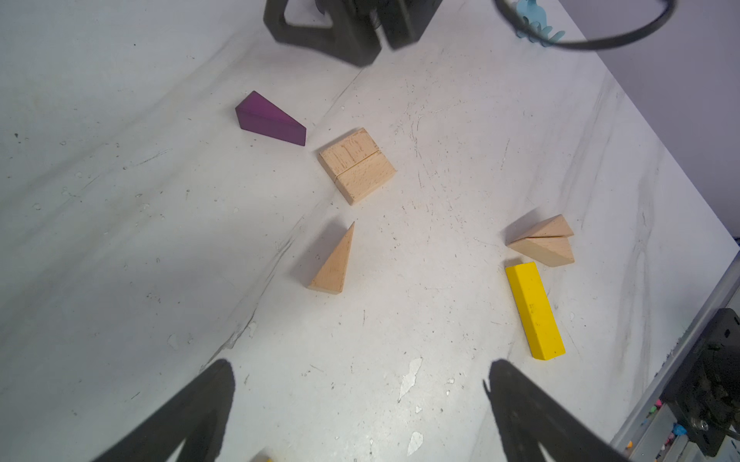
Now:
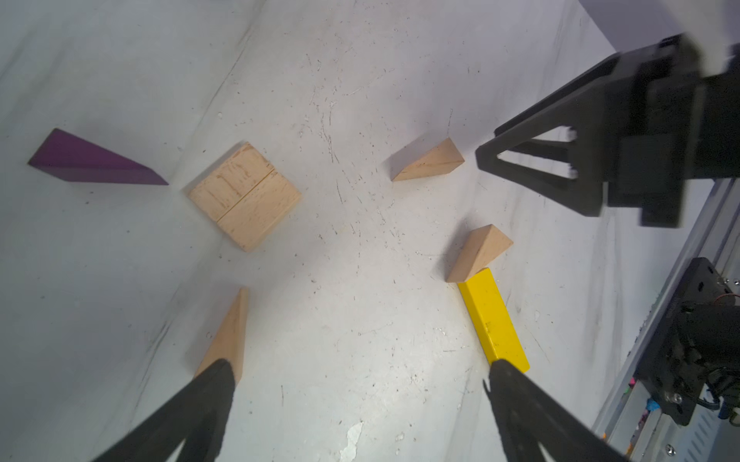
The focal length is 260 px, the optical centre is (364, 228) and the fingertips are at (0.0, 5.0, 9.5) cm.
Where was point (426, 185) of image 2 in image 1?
[485, 189]
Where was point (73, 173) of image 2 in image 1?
[253, 122]
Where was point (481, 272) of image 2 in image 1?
[528, 263]
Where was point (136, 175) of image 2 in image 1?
[292, 131]
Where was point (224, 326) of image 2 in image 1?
[334, 252]
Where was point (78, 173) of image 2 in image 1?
[256, 123]
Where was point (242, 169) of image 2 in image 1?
[358, 144]
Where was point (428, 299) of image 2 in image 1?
[481, 277]
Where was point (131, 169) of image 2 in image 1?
[292, 126]
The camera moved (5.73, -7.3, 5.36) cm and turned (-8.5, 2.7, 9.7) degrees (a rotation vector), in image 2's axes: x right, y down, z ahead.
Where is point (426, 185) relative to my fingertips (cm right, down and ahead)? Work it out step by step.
In image 1: (485, 189)
Lens distortion: small
Corrected for the turn = (485, 189) rotated by (8.5, -2.7, -9.7) degrees = (463, 130)
Disparity in y = 130 - 185 = -55 px
Pixels from centre = 130 - 228 = -98 px
Depth = (focal length * move down - pixels from centre * move ahead) / disparity = (260 * (-7.3) - (-98) * 5.36) / (-55) = (-1898 - (-525.28)) / (-55) = -1372.72 / (-55) = 25.0 cm
Right of the camera ≈ 6.0 cm
Down from the camera ≈ -3.9 cm
Offset = (right, down, depth) - fingertips = (6.0, -3.9, 25.0) - (0.0, 5.0, 9.5) = (6.0, -8.9, 15.5) cm
Between the fingers? no
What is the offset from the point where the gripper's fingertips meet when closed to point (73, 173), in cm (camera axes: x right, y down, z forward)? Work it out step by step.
In image 1: (253, 122)
Lens distortion: small
Corrected for the turn = (253, 122) rotated by (8.5, -2.7, -9.7) degrees = (208, 95)
Disparity in x = 208 - 73 = 135 px
Pixels from centre = 208 - 364 = -156 px
Depth = (focal length * move right - pixels from centre * move ahead) / disparity = (260 * 5.73 - (-156) * 5.36) / 135 = (1489.8 - (-836.16)) / 135 = 2325.96 / 135 = 17.2 cm
Right of the camera ≈ -19.4 cm
Down from the camera ≈ -3.4 cm
Offset = (right, down, depth) - fingertips = (-19.4, -3.4, 17.2) - (0.0, 5.0, 9.5) = (-19.4, -8.4, 7.7) cm
Between the fingers? no
